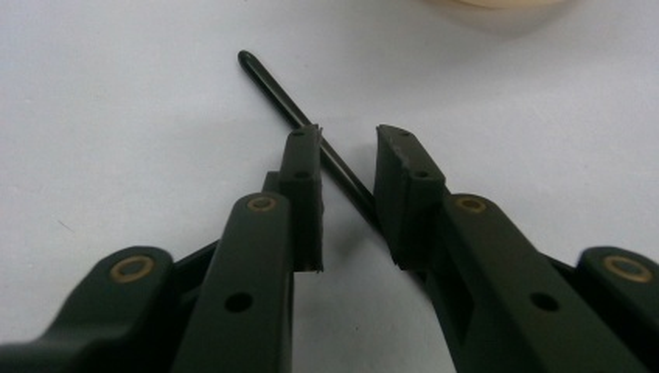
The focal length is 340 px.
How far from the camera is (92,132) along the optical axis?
0.109 meters

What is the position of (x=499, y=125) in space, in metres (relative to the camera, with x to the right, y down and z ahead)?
(0.058, -0.021, 0.114)

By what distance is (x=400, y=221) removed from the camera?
8.0 cm

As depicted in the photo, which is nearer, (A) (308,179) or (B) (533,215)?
(A) (308,179)

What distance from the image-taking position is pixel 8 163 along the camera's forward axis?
107mm

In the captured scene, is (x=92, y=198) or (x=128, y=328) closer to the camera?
(x=128, y=328)

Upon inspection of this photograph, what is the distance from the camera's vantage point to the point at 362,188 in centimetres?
10.8

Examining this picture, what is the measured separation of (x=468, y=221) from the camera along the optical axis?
69 millimetres

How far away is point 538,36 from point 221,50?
0.362 feet

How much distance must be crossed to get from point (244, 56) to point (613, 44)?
0.421ft

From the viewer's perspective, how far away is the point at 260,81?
0.110 metres

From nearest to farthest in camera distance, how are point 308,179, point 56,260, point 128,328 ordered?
1. point 128,328
2. point 308,179
3. point 56,260

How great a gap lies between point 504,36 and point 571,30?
24mm

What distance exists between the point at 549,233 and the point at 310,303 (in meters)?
0.081

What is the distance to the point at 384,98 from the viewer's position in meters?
0.113

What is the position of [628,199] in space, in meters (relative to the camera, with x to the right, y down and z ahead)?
(0.100, 0.004, 0.112)

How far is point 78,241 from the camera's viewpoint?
10.5 cm

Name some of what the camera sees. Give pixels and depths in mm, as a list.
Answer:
- black rod (300, 117): 109 mm
